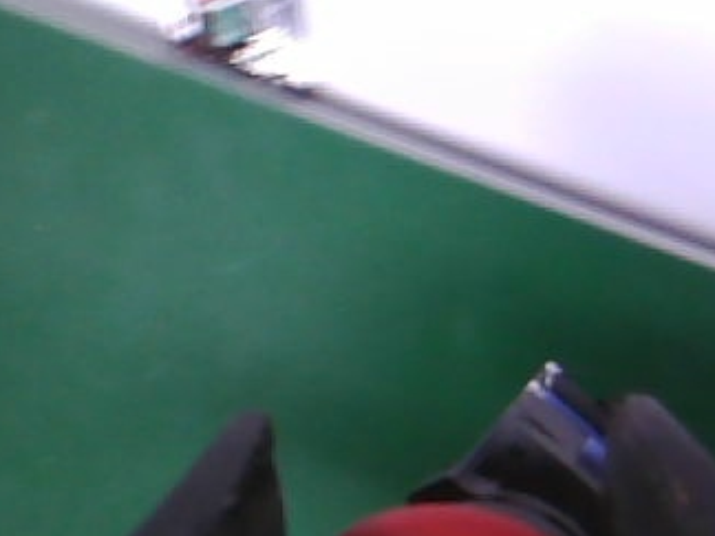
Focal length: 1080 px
Query: Does the spot at pixel (583, 135) appear closer to the camera than the spot at pixel (80, 448) in this picture? (yes/no)
Result: no
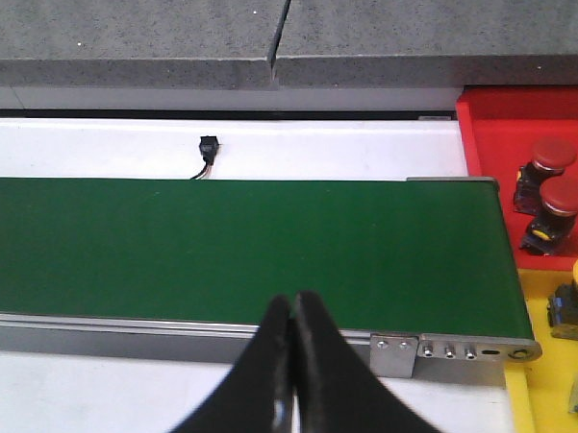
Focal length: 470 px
Query: Does the spot at pixel (384, 213) appear closer to the camera than the spot at pixel (457, 83) in this picture? (yes/no)
Result: yes
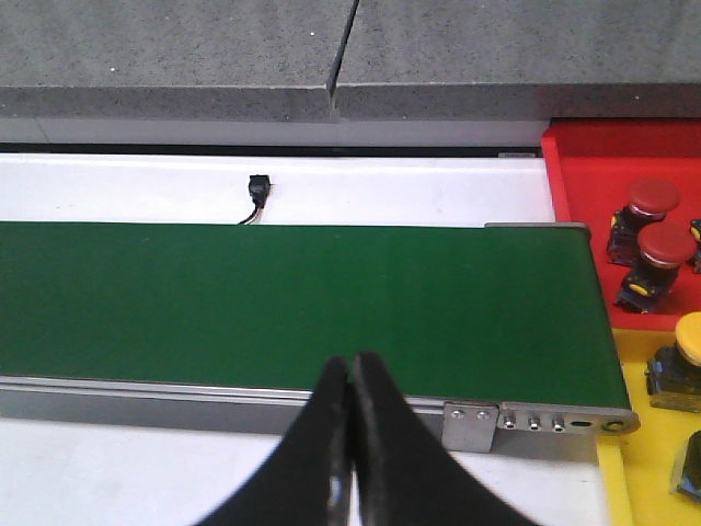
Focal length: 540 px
Query: Does the spot at pixel (390, 169) appear closer to the camera than the spot at pixel (190, 243) in this picture? (yes/no)
Result: no
